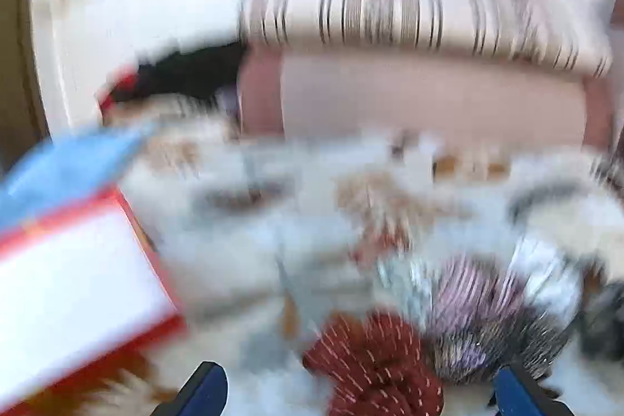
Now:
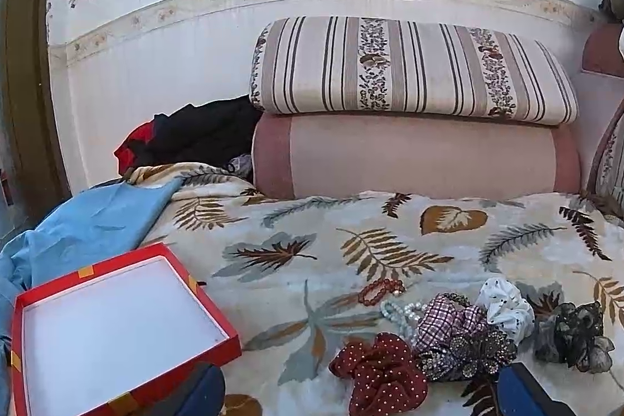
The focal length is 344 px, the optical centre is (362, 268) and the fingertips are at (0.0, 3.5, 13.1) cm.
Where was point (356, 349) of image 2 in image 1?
[340, 337]
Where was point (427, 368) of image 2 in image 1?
[443, 365]
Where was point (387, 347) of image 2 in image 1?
[385, 334]
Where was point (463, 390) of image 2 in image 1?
[488, 397]
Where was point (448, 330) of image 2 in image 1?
[473, 309]
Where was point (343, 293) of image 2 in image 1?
[330, 253]
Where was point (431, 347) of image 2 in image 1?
[449, 334]
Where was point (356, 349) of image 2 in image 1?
[340, 337]
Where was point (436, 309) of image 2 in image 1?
[458, 279]
